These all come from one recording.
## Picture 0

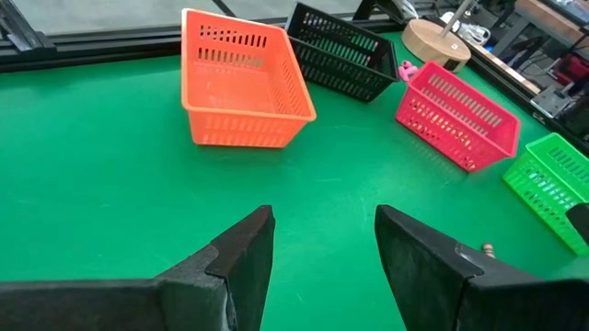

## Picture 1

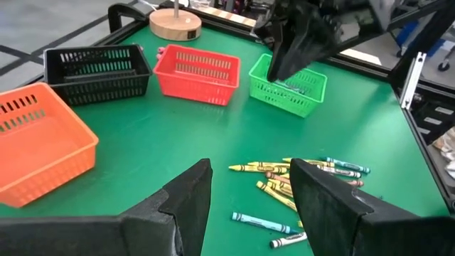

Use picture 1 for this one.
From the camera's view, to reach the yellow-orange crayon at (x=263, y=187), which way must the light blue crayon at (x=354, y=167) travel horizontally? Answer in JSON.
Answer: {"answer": "left"}
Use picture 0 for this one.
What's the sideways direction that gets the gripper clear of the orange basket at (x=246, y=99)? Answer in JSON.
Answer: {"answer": "right"}
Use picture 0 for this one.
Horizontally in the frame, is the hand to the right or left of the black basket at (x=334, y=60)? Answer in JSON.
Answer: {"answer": "left"}
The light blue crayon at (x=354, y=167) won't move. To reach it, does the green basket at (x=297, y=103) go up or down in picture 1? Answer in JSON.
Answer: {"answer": "down"}
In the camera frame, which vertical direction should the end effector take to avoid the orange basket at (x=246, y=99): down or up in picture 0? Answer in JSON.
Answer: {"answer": "down"}
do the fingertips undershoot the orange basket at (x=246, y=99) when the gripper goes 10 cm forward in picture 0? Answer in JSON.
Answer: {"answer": true}
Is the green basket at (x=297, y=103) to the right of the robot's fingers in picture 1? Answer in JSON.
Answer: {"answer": true}
